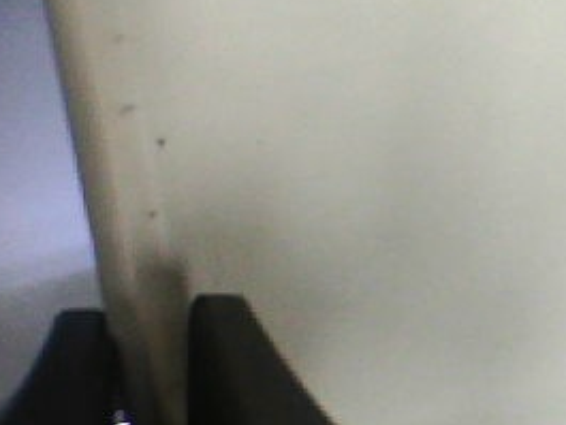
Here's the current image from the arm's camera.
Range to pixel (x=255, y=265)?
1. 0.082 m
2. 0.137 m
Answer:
2
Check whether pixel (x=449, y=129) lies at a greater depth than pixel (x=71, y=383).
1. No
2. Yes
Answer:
2
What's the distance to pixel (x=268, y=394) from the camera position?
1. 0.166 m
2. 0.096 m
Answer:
2
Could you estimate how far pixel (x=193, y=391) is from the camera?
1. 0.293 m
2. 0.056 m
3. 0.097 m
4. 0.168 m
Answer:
3
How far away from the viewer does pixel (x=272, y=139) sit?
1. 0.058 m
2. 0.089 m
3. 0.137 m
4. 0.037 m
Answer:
3
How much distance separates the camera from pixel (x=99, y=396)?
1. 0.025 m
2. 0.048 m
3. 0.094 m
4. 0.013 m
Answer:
3
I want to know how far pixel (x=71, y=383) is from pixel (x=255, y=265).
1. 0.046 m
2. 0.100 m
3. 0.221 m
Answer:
1
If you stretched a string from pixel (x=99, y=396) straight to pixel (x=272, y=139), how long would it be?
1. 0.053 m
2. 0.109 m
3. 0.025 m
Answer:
1
